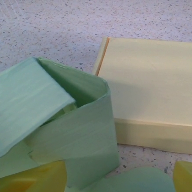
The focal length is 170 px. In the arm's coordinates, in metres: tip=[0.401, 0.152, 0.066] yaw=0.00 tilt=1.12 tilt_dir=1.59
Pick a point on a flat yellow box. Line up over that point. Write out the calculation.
Flat yellow box: at (172, 87)
Spot straight below the gripper: (121, 191)
Offset right in the image ≈ 0.045 m
Offset up in the image ≈ 0.070 m
Image right, in the arm's axes = (cos(yaw), sin(yaw)) = (cos(0.00), sin(0.00)) = (1.000, 0.000)
Image up, in the arm's axes = (-sin(yaw), cos(yaw)) = (0.000, 1.000)
Move = offset right · image right + offset up · image up = 0.045 · (1.000, 0.000) + 0.070 · (0.000, 1.000) = (0.045, 0.070) m
Goal = tip + move = (0.401, 0.152) + (0.045, 0.070) = (0.446, 0.222) m
Distance to move = √(0.045² + 0.070²) = 0.083 m
Already lined up (within 0.02 m)? 0.083 ≥ 0.02, so no
